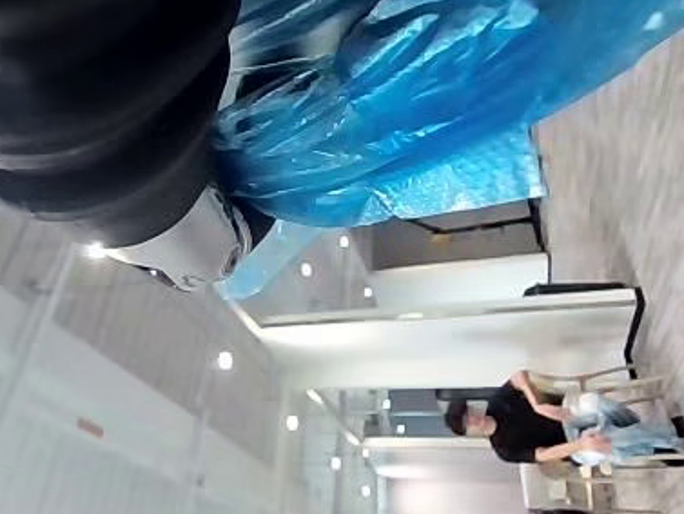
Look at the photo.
Question: Estimate how far from the lens the surface at x=610, y=64 is. No need to be exact. Answer in a sentence.
Answer: Looking through the camera, the surface at x=610, y=64 is about 4 inches away.

Question: Looking at this photo, what's the depth of the surface at x=37, y=109? No need to be exact. Answer in a sentence.
Answer: From the viewpoint of this photo, the surface at x=37, y=109 is 2 inches away.

Question: What depth would a depth sensor at the camera report for the surface at x=294, y=15? No need to be exact. Answer in a sentence.
Answer: The surface at x=294, y=15 sits 4 inches from the camera.

Question: Report the depth value at the surface at x=390, y=84. No need to be exact. Answer in a sentence.
Answer: In camera coordinates, the surface at x=390, y=84 has a depth of 4 inches.

Question: distance camera the surface at x=293, y=49
No need to be exact. Answer in a sentence.
Answer: The camera sees the surface at x=293, y=49 at a depth of 4 inches.

Question: Depth reading at the surface at x=390, y=40? No need to be exact. Answer in a sentence.
Answer: The z-distance from the camera to the surface at x=390, y=40 is 4 inches.

Question: Need depth of the surface at x=469, y=142 from the camera. No need to be exact. Answer in a sentence.
Answer: Looking through the camera, the surface at x=469, y=142 is about 5 inches away.

